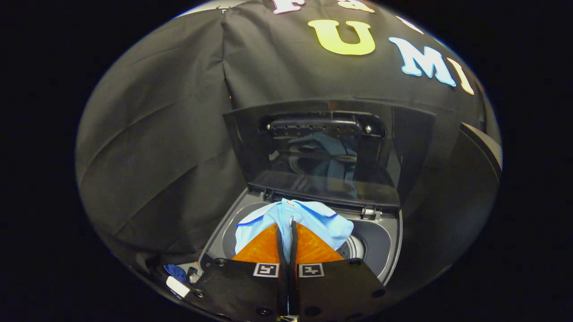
the point at 352,205 camera distance ... 0.257 m
range the grey top-loading washing machine near 380,242 to the point at 254,72 ... 0.825 m
the grey top-loading washing machine near 380,242 camera distance ... 0.205 m
lens-to-point at 332,125 distance ... 0.182 m
depth at the point at 253,166 ... 0.303 m
viewer distance to the point at 254,72 ... 0.536 m
direct distance the point at 332,125–the point at 253,166 ... 0.192 m
Euclidean distance the point at 368,130 to the point at 378,225 ... 0.199 m
